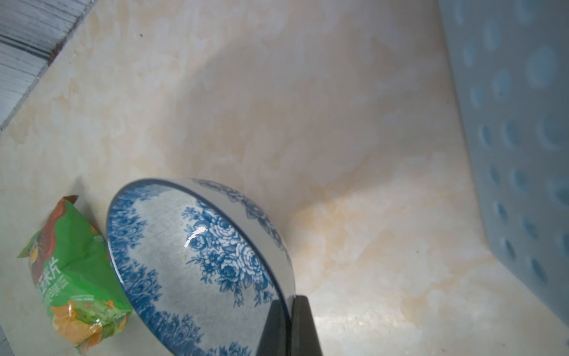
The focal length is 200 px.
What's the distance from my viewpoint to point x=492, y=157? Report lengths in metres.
0.086 m
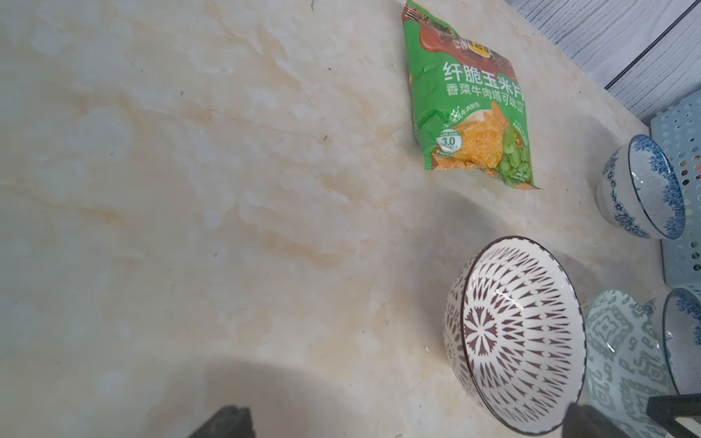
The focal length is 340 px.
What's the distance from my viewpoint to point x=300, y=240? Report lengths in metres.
0.217 m
